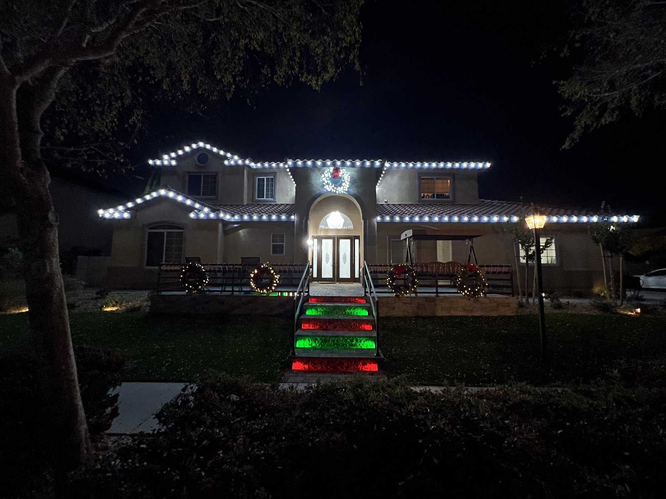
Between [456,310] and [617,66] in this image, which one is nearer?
[617,66]

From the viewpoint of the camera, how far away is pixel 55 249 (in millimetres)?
3273

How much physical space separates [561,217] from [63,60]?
16.4 m

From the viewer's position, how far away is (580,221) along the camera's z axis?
541 inches

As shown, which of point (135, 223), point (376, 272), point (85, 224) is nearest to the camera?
point (376, 272)

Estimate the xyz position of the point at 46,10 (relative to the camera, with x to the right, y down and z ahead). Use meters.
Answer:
(-4.57, -3.83, 4.97)

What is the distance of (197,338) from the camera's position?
8.14m

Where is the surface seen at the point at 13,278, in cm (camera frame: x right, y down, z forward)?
(-1152, 104, 1120)

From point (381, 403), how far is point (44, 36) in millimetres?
7839

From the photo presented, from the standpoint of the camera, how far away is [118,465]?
278 cm

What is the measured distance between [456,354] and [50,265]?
7.29m

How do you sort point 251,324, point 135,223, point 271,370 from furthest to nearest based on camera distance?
1. point 135,223
2. point 251,324
3. point 271,370

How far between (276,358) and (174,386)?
2089mm

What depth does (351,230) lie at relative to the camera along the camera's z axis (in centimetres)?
1522

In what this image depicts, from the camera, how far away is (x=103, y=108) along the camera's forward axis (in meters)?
6.61

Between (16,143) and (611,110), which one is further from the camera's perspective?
(611,110)

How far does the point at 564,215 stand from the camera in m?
13.8

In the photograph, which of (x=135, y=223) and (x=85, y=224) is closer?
(x=135, y=223)

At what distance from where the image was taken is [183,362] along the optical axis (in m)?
6.66

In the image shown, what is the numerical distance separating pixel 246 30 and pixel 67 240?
18.5 meters

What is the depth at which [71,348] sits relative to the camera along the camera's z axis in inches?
127

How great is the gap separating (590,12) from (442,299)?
7.81 meters

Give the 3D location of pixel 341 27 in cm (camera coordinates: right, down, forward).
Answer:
(18, -436, 611)
